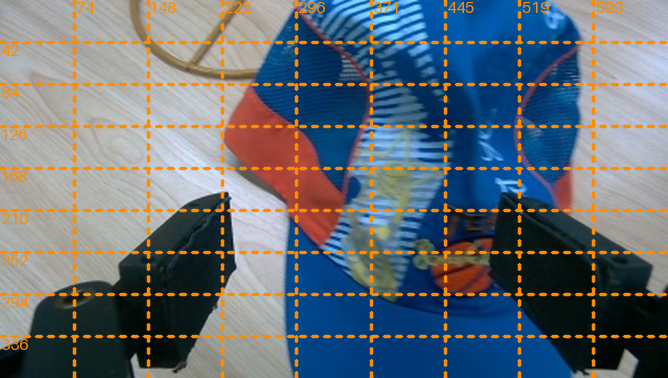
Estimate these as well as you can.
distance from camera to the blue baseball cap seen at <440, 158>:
5.0 inches
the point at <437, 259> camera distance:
5.2 inches
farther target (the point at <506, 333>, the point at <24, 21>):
the point at <24, 21>
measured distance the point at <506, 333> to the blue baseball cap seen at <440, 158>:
3.4 inches
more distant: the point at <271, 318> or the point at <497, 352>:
the point at <271, 318>
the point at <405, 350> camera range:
6.0 inches
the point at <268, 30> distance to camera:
10.1 inches
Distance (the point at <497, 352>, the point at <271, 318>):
4.2 inches
